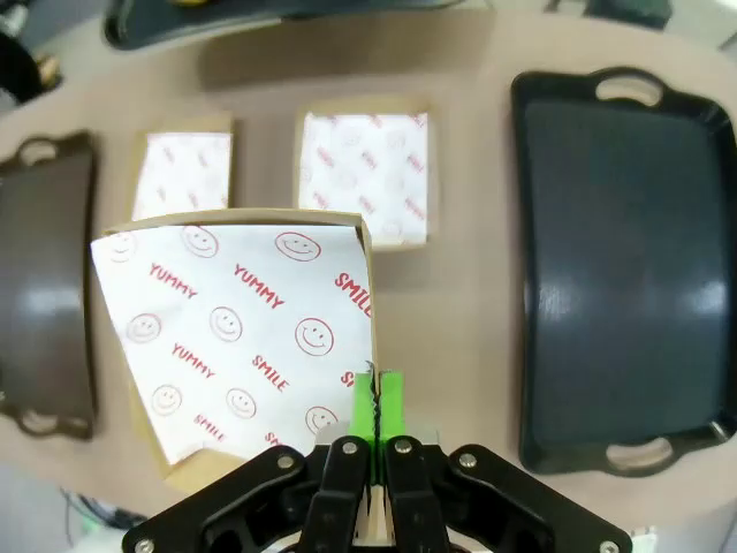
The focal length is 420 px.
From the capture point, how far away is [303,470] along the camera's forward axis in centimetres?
9.9

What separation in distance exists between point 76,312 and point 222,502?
48.3 cm

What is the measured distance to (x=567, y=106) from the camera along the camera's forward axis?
36.7 centimetres

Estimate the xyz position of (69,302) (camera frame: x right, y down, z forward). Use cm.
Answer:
(-37.9, 2.0, 43.4)

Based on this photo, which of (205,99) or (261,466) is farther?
(205,99)

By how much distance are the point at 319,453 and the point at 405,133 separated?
0.343 meters

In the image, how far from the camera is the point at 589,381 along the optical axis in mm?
362

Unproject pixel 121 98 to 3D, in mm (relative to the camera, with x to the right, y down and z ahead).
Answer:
(-319, -242, 433)

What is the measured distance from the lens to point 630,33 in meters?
0.360

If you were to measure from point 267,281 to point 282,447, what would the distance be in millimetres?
65

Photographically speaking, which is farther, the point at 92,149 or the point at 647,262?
the point at 92,149

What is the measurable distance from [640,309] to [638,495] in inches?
8.43

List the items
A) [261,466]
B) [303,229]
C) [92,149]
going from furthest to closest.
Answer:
[92,149], [303,229], [261,466]

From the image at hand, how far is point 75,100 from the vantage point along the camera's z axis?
1.459 ft

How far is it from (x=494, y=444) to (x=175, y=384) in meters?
0.316

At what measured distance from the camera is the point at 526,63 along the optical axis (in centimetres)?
37.5

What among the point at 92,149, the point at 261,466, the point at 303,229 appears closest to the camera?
the point at 261,466

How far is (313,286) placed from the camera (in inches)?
5.85

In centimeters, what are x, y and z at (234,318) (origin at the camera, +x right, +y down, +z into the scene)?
(-5.2, 1.2, 15.6)

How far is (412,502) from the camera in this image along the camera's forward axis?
82mm

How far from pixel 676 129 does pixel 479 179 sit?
248mm

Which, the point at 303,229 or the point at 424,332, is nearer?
the point at 303,229

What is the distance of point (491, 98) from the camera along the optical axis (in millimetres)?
380
